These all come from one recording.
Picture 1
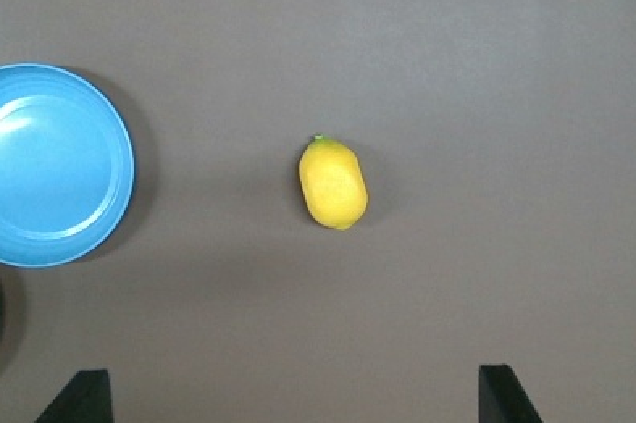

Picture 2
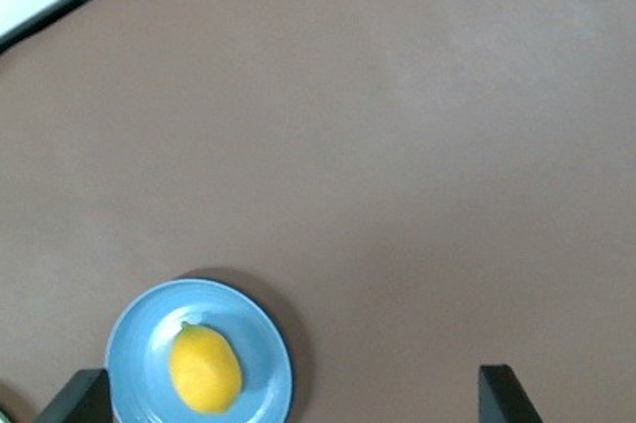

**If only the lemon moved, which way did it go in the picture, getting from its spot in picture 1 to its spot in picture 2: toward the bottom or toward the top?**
toward the bottom

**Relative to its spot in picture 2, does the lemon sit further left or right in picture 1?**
right

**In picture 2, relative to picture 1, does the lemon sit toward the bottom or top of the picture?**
bottom

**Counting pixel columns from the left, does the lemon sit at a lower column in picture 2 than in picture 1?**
yes

